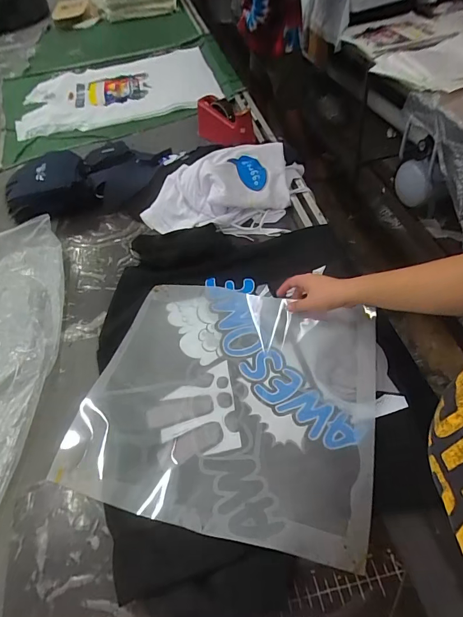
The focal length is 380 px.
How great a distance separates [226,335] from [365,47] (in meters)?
1.878

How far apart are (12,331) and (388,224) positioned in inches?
78.57

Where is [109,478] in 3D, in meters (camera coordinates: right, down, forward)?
(-0.185, 0.257, 0.576)

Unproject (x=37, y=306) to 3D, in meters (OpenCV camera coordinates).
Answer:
(-0.413, -0.005, 0.813)

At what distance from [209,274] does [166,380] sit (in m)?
0.298

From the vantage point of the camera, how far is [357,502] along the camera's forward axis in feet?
1.702

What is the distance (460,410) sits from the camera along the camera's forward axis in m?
0.304

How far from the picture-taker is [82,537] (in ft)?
1.755

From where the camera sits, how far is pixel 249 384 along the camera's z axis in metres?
0.661

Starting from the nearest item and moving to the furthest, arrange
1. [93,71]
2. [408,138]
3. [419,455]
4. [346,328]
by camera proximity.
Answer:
[419,455], [346,328], [93,71], [408,138]

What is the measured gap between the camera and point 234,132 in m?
1.116

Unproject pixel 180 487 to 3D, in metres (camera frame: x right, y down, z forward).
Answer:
(-0.074, 0.260, 0.554)

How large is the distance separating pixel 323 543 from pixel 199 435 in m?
0.232

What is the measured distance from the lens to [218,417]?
0.628 metres

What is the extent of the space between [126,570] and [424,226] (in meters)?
2.223

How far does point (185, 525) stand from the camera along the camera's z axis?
1.698 feet

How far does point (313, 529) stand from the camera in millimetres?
491

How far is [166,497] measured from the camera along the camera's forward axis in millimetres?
544

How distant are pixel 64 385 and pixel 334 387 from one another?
0.489 m

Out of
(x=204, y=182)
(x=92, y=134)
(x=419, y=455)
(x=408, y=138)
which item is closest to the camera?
(x=419, y=455)

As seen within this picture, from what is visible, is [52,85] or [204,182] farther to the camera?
[52,85]

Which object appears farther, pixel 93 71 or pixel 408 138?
pixel 408 138

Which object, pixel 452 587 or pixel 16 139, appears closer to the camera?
pixel 452 587
